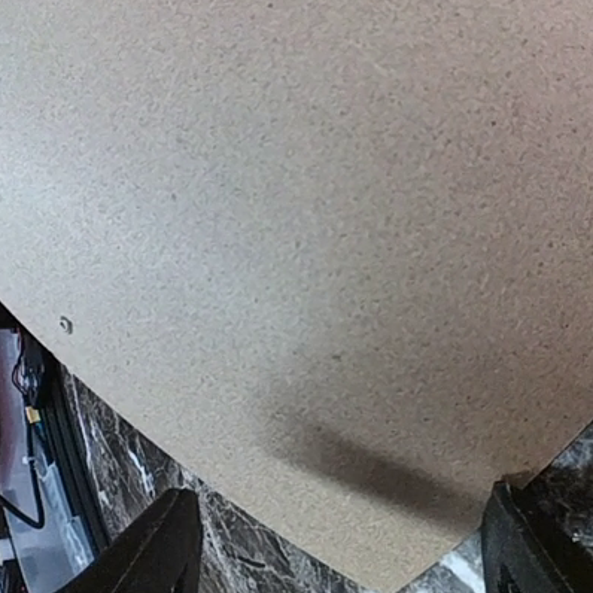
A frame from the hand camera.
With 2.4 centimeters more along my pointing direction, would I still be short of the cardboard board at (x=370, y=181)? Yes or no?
Yes

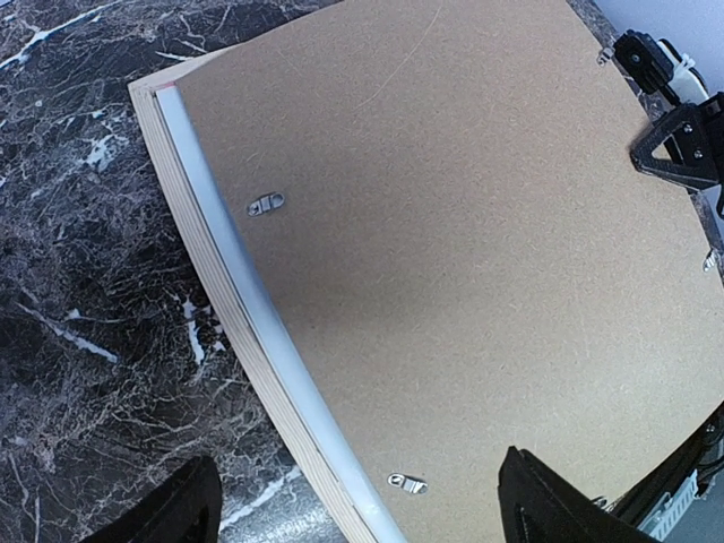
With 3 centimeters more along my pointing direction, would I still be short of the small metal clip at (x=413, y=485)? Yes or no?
Yes

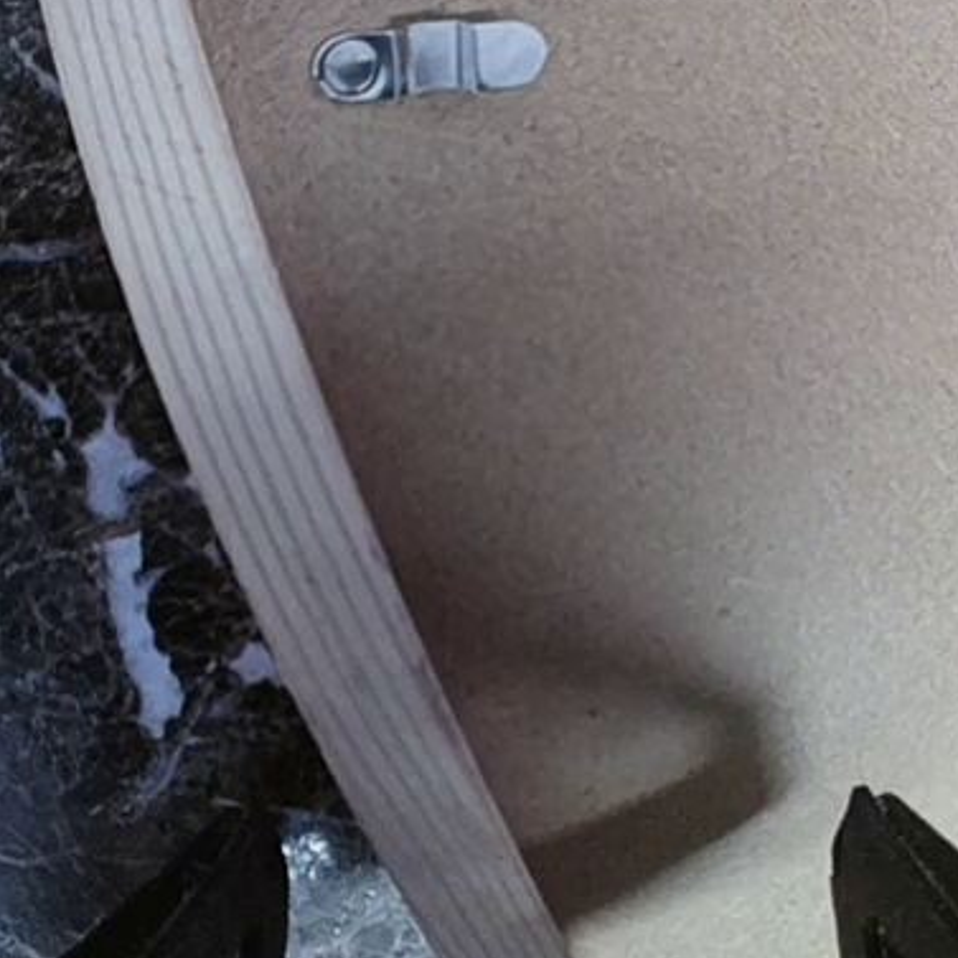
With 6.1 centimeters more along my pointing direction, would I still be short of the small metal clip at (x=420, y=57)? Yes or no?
No

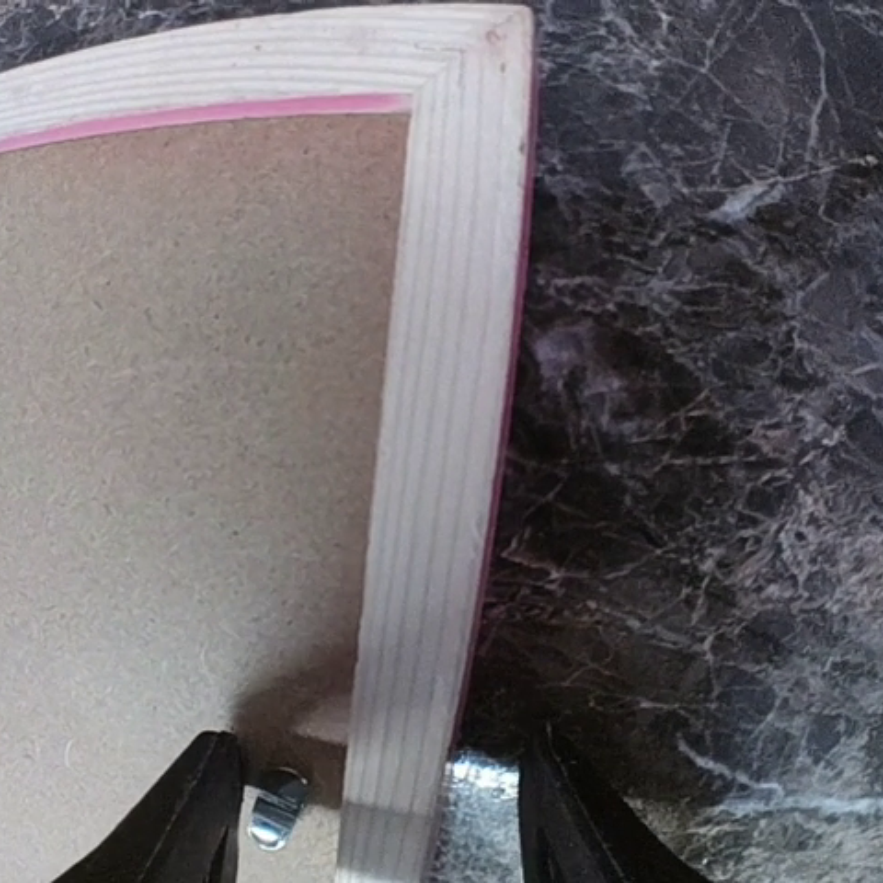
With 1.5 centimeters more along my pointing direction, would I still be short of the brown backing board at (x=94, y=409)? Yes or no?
Yes

